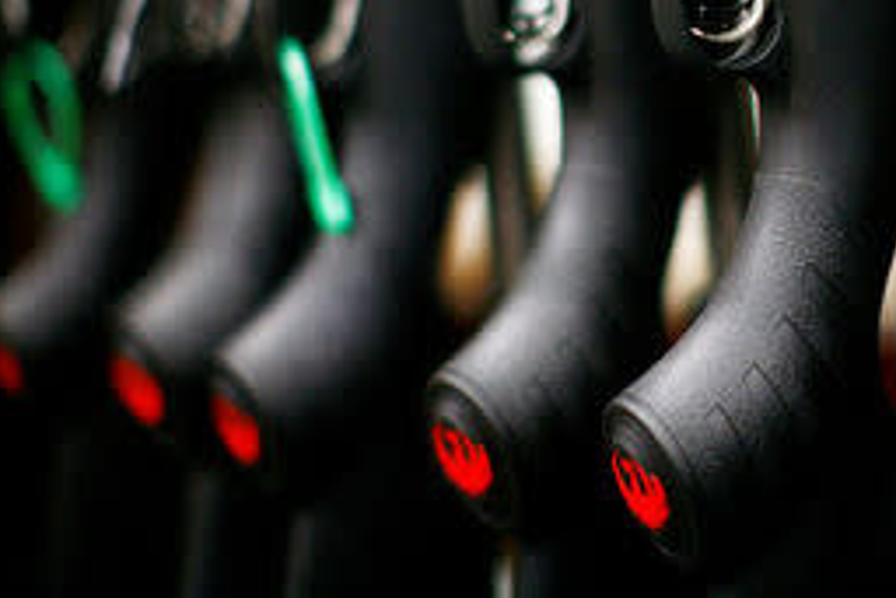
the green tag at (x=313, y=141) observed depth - 107.7 cm
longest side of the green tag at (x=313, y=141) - 8.3 cm
